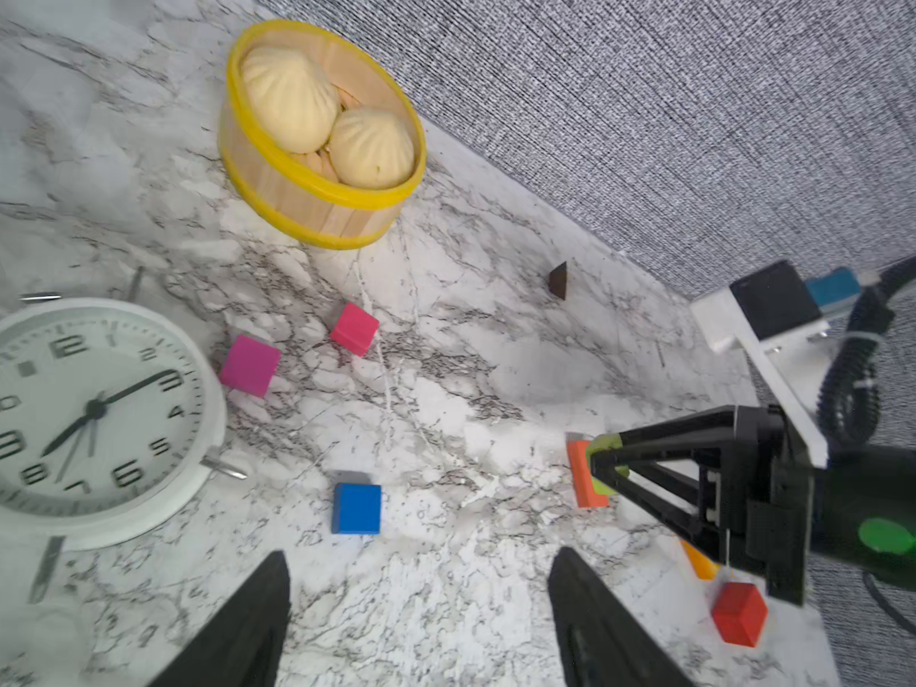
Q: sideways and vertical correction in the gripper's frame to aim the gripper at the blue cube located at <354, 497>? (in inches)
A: 1.6 in to the left and 4.3 in down
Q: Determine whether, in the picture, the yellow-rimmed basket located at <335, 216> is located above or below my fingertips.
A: above
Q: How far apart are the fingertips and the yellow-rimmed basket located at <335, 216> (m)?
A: 0.264 m
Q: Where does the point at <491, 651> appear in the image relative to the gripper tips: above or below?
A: below
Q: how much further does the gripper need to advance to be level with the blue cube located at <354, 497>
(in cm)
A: 12.9 cm
